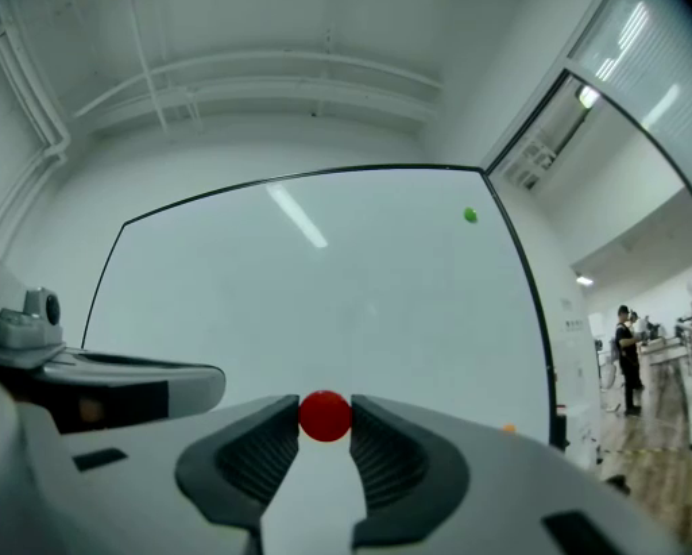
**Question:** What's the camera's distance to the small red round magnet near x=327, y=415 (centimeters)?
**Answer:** Its depth is about 9 cm.

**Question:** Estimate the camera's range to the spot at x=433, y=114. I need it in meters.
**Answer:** It's roughly 1.59 m from the lens.

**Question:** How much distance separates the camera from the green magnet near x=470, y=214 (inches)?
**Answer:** Depth: 15 in.

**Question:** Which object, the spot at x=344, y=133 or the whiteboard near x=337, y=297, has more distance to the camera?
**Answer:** The spot at x=344, y=133.

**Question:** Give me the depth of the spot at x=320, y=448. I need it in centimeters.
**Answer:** Roughly 24 cm.

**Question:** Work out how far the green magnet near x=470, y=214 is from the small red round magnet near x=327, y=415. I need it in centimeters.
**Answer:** About 44 cm, straight-line.

